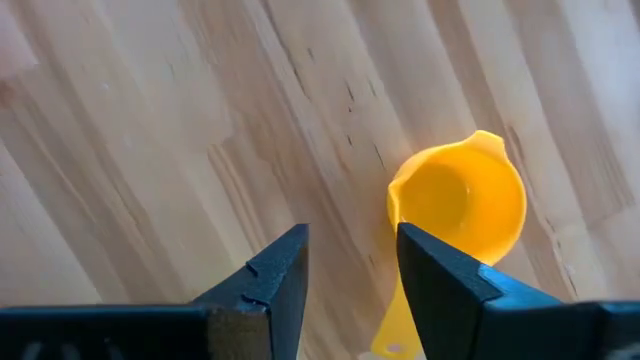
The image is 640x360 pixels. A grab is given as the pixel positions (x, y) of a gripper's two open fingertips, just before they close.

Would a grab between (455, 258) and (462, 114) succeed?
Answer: Yes

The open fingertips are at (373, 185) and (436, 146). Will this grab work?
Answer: No

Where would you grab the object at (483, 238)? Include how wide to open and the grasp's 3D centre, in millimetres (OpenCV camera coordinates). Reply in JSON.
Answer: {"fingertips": [[446, 117], [476, 253]], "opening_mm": 88, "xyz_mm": [83, 4, 199]}

